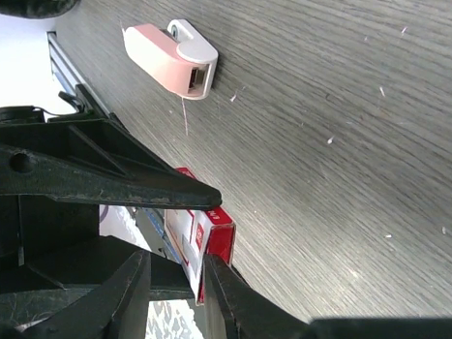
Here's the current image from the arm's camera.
### width of the small white-and-pink stapler, in inches?
It's about 2.4 inches across.

### Find the depth of the small white-and-pink stapler. Answer in inches.
Roughly 9.0 inches.

### How far is the box from where the picture was taken, in inches?
It's 6.4 inches away.

